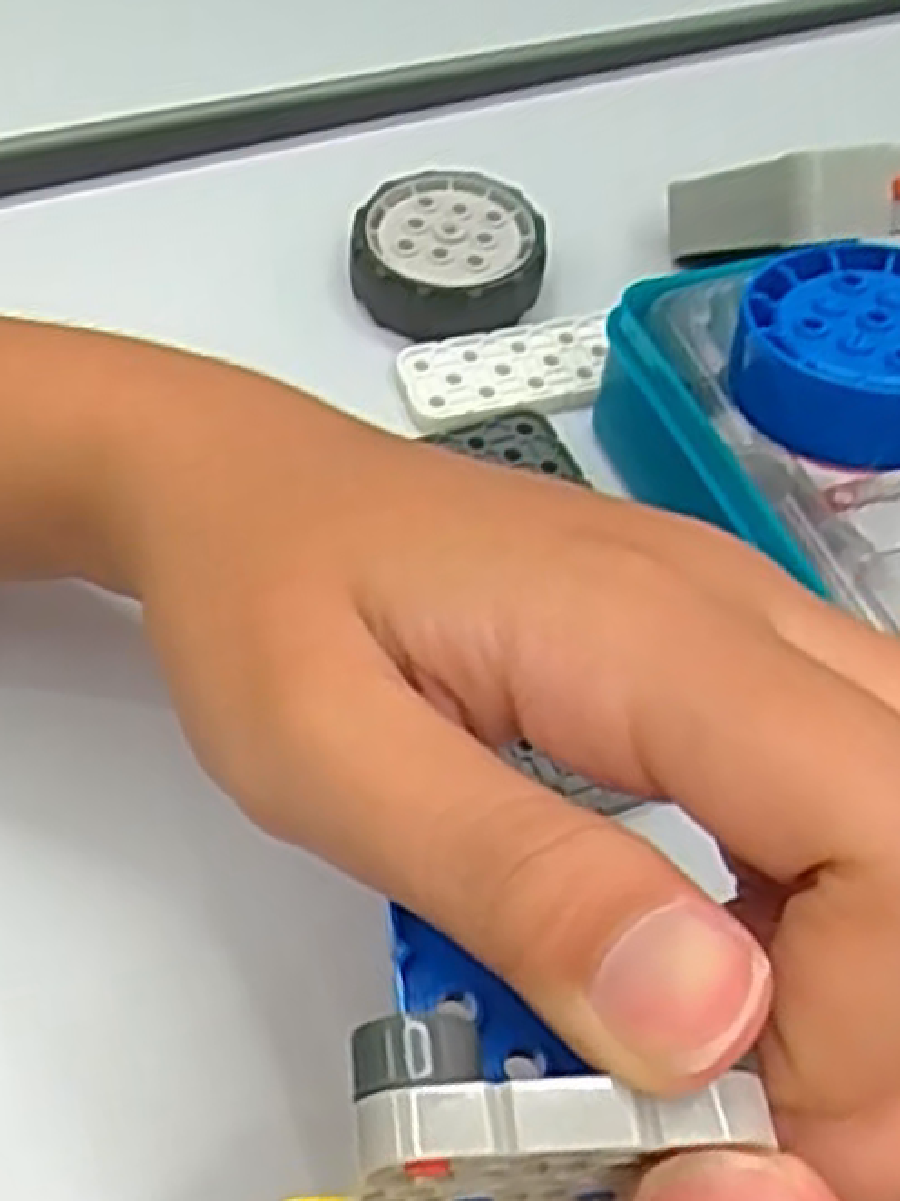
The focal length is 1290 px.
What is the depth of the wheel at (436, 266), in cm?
32.5
